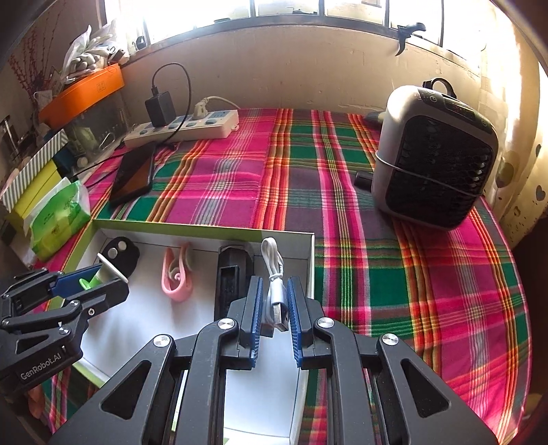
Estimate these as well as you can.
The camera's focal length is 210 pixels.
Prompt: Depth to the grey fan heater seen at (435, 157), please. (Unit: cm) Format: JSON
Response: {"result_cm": 12.6}

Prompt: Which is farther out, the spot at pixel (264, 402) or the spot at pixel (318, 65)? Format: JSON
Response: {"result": "spot at pixel (318, 65)"}

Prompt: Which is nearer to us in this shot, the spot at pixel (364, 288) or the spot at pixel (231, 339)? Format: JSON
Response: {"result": "spot at pixel (231, 339)"}

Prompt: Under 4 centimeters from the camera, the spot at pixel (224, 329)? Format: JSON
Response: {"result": false}

